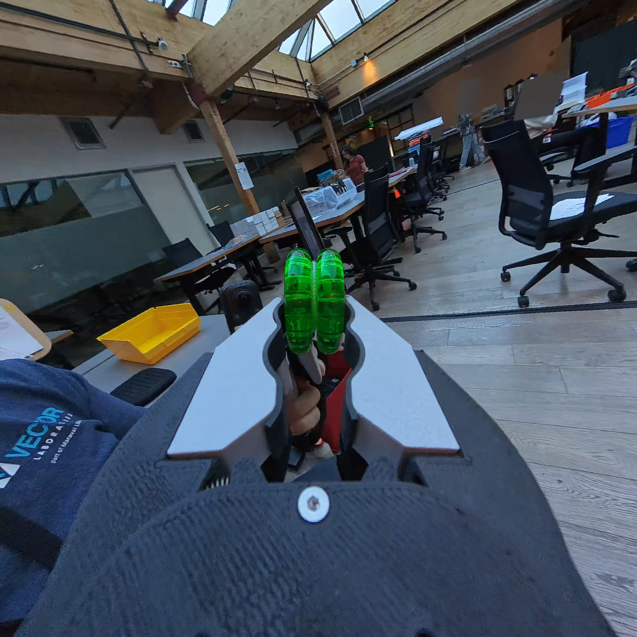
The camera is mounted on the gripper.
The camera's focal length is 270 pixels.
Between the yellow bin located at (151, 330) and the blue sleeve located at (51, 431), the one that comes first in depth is the blue sleeve.
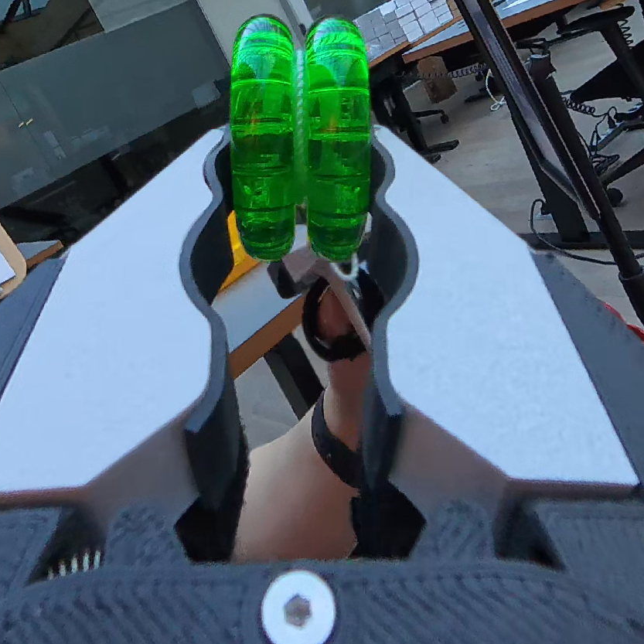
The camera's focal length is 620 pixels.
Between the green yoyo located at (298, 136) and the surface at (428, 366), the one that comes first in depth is the surface at (428, 366).
